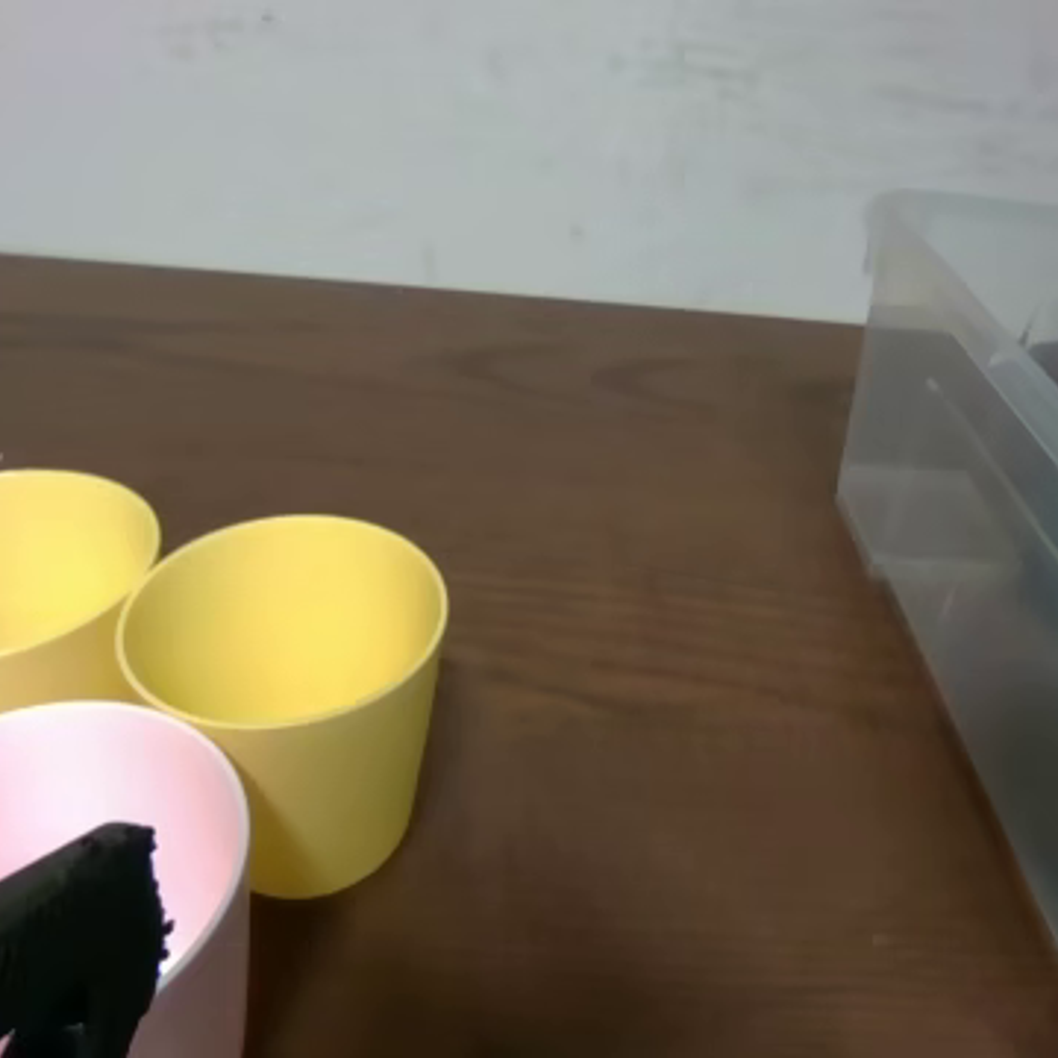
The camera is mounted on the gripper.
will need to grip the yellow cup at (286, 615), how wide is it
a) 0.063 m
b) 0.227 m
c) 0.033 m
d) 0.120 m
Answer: a
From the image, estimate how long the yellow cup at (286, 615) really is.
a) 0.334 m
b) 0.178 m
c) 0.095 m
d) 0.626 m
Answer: c
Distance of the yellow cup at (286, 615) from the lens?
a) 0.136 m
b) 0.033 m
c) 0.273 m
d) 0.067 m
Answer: c
